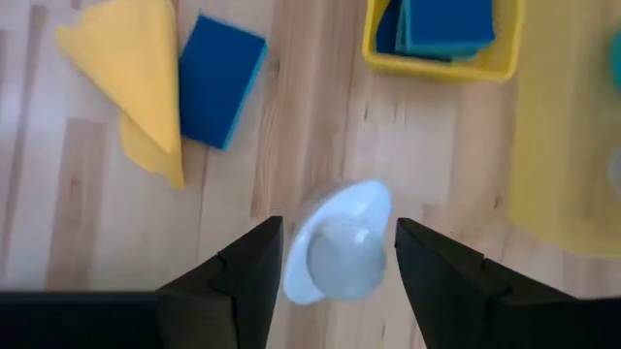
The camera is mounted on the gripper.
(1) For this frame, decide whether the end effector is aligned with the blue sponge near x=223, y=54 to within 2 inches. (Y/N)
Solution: N
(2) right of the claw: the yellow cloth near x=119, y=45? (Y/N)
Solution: N
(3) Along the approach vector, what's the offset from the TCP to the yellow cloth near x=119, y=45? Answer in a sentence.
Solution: The forward distance from the fingertips along the approach axis to the yellow cloth near x=119, y=45 is 19 centimeters.
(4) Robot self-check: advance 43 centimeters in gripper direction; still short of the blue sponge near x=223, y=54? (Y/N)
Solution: N
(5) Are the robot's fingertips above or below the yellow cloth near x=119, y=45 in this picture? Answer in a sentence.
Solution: The robot's fingertips appear below the yellow cloth near x=119, y=45 in the picture.
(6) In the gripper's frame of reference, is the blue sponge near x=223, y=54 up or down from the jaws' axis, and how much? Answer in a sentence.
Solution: In the tool frame, the vertical correction needed to align with the blue sponge near x=223, y=54 is 6 centimeters up.
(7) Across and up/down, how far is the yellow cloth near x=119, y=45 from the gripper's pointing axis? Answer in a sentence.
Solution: To line the gripper up with the yellow cloth near x=119, y=45 in its own frame, it should move 17 centimeters to the left and 7 centimeters up.
